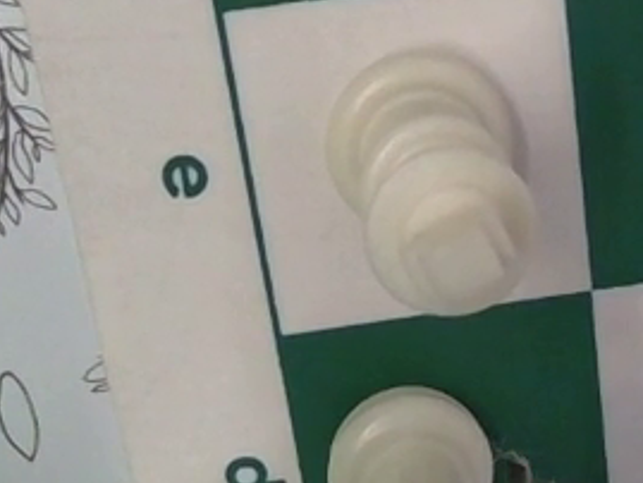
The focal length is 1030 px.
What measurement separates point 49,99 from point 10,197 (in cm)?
1.2

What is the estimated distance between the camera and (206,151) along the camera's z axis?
4.48 inches

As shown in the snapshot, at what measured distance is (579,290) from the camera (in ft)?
0.39

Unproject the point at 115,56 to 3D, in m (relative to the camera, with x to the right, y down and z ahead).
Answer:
(-0.021, -0.020, 0.111)

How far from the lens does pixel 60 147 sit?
0.11 m

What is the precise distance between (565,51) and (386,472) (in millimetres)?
51

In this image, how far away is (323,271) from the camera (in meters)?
0.12

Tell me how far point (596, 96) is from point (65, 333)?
66 mm

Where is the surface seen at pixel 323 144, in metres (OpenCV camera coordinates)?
(0.001, -0.011, 0.113)

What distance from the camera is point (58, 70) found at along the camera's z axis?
0.366ft

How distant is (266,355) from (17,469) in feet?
0.11

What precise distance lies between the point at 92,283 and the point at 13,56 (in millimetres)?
26

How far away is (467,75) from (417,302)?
0.127ft

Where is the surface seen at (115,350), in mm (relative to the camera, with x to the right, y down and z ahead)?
(-23, 12, 122)

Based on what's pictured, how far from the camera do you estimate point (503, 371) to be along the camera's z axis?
0.12m

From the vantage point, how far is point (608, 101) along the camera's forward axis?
4.35 inches

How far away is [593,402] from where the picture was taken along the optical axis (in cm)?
12.2

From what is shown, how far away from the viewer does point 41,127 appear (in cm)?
11.5
